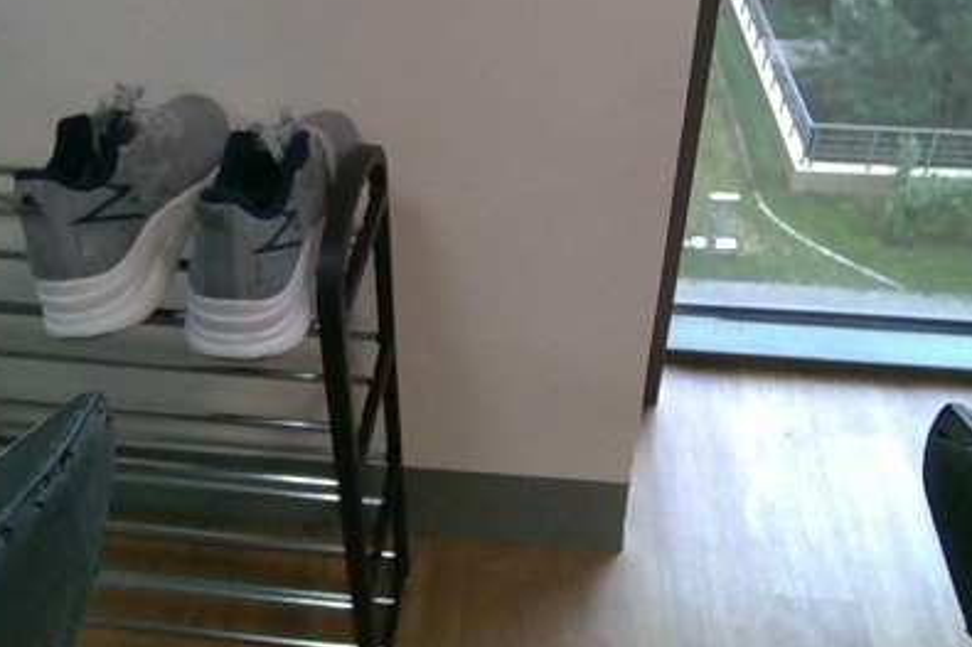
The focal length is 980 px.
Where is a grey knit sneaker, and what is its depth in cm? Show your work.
Location: (109, 207)
Endpoints: (51, 333), (140, 109)
Size in pixels = √((140 - 51)² + (333 - 109)²) = 241 px
Actual size ≈ 15.4 cm
Depth = focal length × actual size / size in pixels = 980 × 15.4 / 241 = 62.6 cm
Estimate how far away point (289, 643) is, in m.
0.96
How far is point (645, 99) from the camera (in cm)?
68.2
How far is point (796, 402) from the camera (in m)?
1.24
